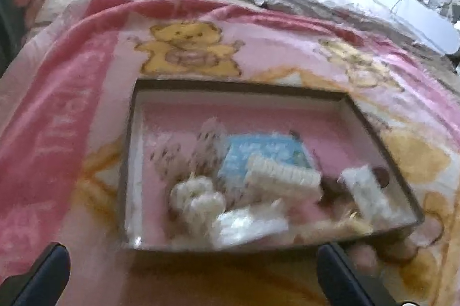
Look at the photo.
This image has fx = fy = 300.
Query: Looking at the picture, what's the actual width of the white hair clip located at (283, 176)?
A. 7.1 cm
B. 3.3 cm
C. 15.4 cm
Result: B
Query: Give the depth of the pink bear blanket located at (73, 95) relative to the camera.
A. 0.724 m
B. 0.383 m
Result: B
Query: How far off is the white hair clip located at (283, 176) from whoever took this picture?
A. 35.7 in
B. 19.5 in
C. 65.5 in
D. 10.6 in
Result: D
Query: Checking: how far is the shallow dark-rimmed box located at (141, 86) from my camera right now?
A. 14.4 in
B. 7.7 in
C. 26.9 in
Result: A
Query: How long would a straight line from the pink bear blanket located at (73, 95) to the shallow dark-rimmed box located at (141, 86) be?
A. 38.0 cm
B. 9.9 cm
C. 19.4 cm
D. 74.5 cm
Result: B
